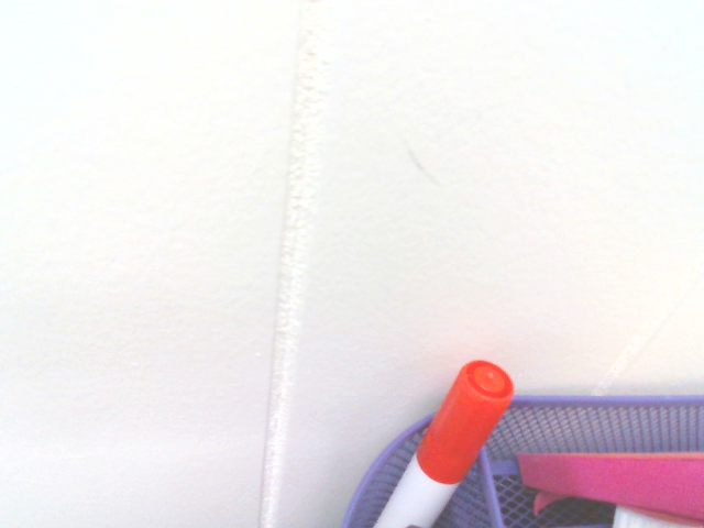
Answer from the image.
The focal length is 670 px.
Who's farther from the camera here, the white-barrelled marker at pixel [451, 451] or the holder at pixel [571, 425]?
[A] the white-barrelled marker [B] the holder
[B]

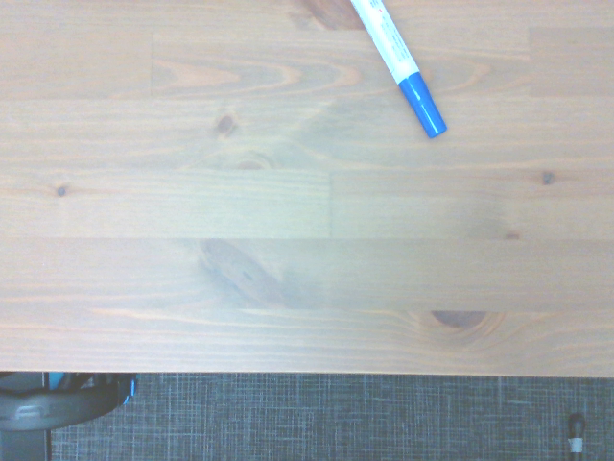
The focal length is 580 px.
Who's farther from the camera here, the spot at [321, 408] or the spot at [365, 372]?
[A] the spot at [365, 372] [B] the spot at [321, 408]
[B]

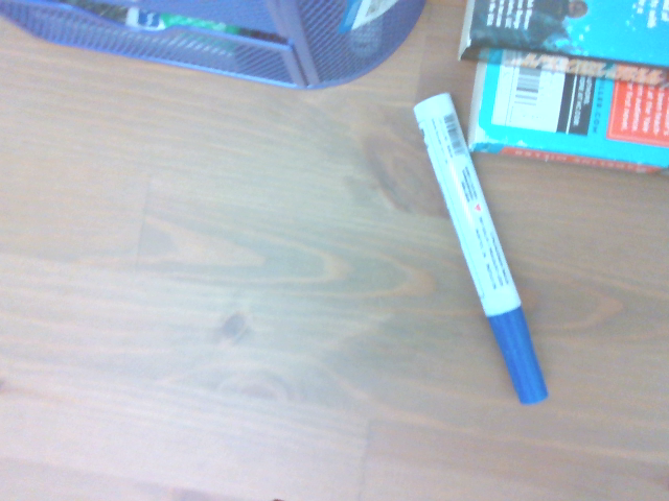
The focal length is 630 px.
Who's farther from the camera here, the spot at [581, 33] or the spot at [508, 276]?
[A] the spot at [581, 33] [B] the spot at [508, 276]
[B]

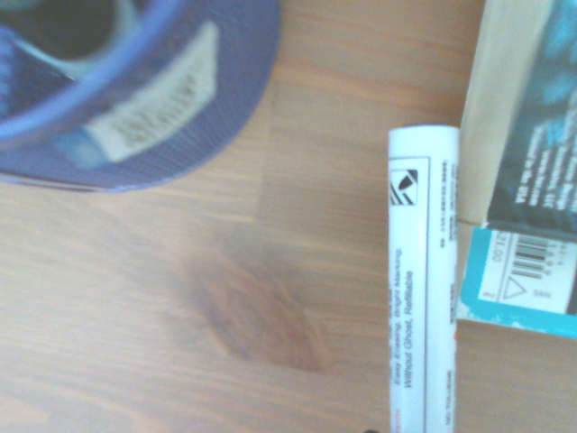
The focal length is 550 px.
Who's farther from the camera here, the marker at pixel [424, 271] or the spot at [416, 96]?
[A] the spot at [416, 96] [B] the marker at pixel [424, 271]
[A]

